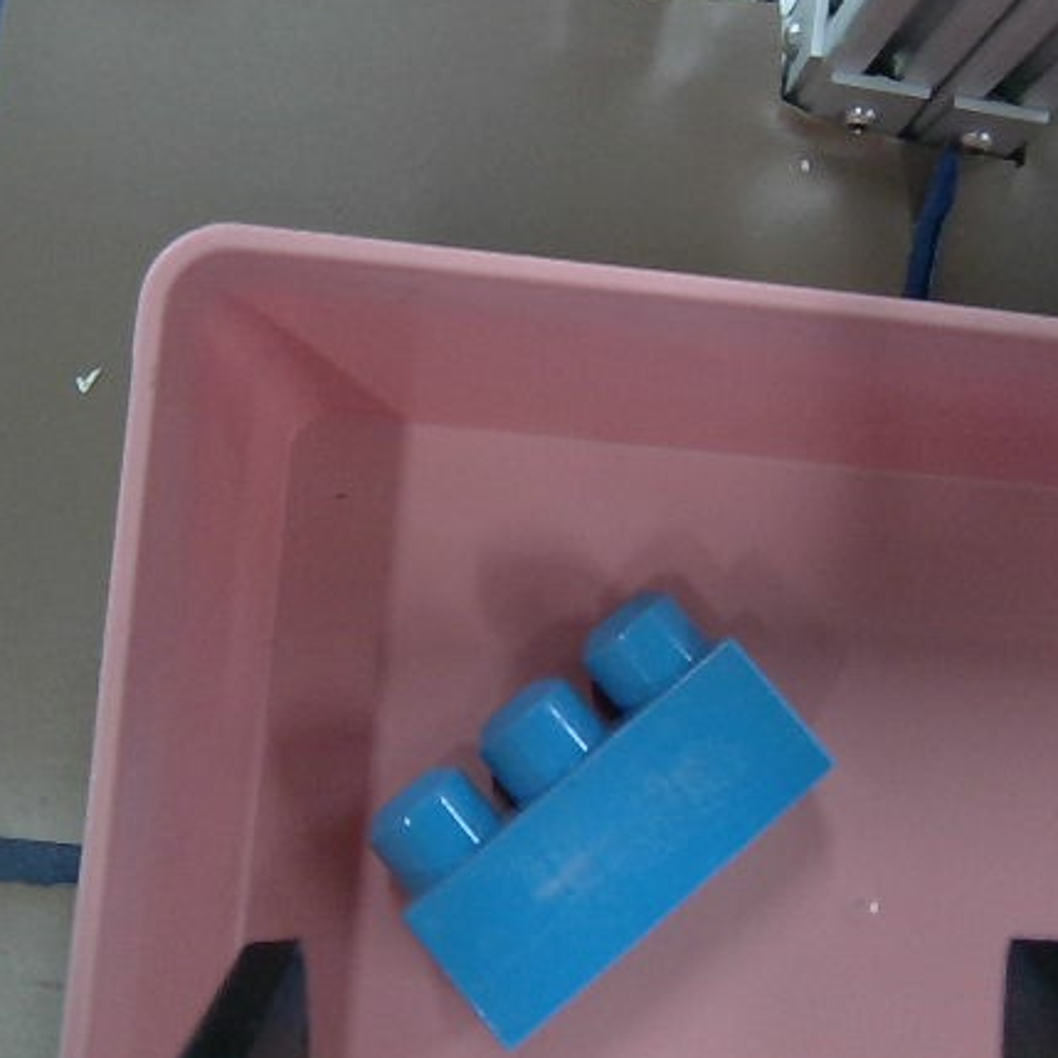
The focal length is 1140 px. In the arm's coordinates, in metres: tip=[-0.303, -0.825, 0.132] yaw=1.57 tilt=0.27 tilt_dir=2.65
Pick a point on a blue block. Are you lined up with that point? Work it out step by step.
Blue block: at (598, 834)
Spot straight below the gripper: (585, 859)
Offset right in the picture ≈ 0.003 m
Offset up in the picture ≈ 0.005 m
Picture right, in the arm's axes = (cos(yaw), sin(yaw)) = (cos(1.57), sin(1.57)) = (0.001, 1.000)
Picture up, in the arm's axes = (-sin(yaw), cos(yaw)) = (-1.000, 0.001)
Move = offset right × picture right + offset up × picture up = 0.003 × (0.001, 1.000) + 0.005 × (-1.000, 0.001) = (-0.005, 0.003) m
Goal = tip + move = (-0.303, -0.825) + (-0.005, 0.003) = (-0.308, -0.822) m
Length of the move = √((-0.005)² + 0.003²) = 0.006 m
Lined up (within 0.02 m)? 0.006 < 0.02, so yes
